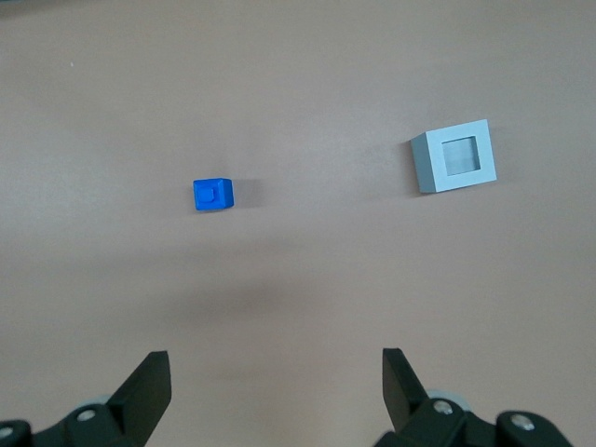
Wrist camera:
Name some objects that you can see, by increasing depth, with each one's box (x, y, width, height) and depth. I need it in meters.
- blue toy block: [194, 178, 40, 33], 0.534 m
- blue toy block: [411, 119, 85, 74], 0.536 m

